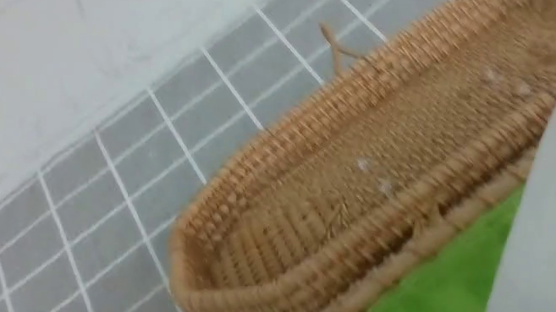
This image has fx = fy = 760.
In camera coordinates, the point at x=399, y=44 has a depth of forty-one centimetres.
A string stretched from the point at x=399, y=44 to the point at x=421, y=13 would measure nine centimetres.
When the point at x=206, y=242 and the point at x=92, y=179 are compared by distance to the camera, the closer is the point at x=206, y=242.
